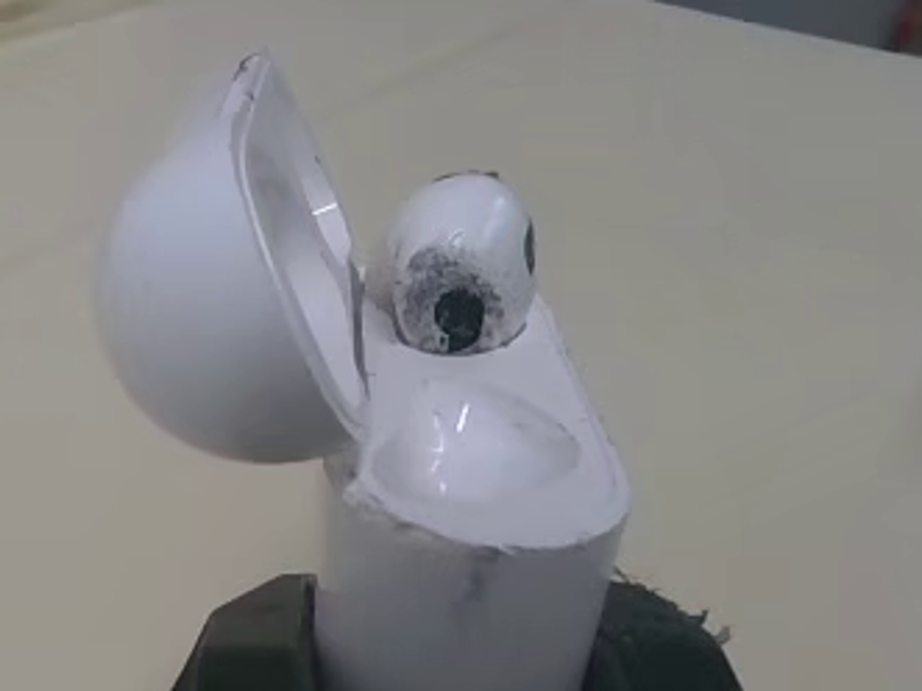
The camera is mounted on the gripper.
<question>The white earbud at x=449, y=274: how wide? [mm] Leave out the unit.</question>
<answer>11</answer>
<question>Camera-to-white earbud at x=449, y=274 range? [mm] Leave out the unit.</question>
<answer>76</answer>
